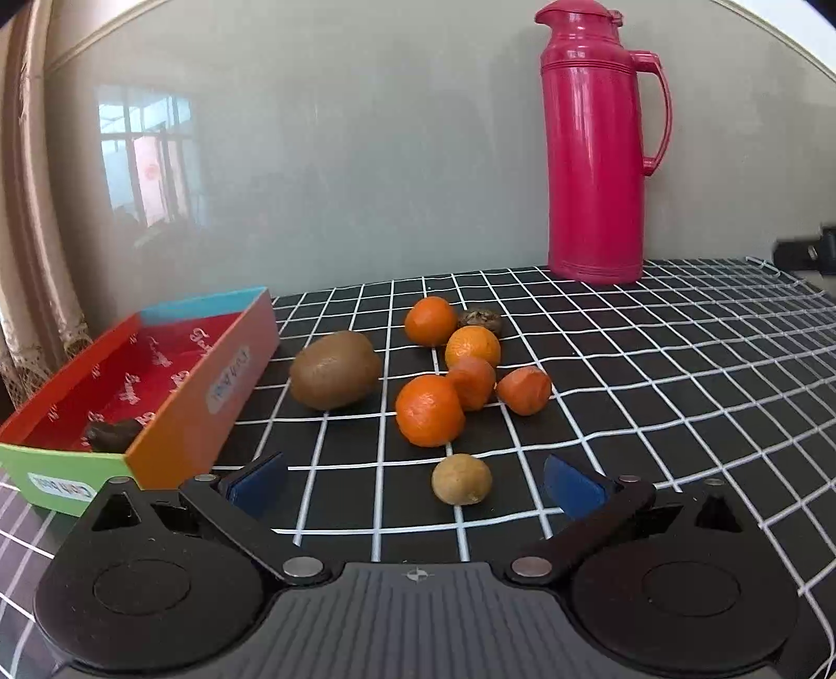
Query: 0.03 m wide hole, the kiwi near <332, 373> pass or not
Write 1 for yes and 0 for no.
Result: 0
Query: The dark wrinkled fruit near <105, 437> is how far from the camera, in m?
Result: About 0.192 m
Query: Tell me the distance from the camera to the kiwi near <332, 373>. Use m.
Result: About 0.248 m
